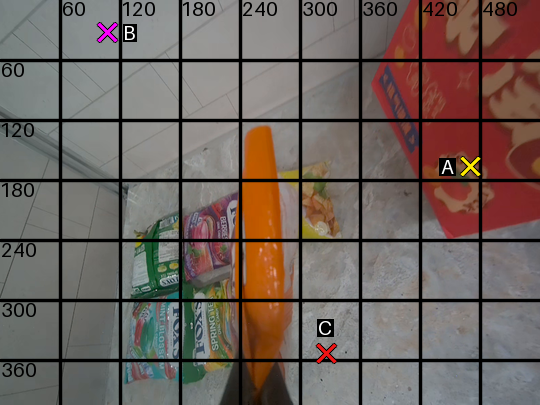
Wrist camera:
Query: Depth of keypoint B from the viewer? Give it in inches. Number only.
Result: 14.8
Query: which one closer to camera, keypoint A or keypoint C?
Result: keypoint A
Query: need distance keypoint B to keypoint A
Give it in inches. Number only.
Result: 21.4
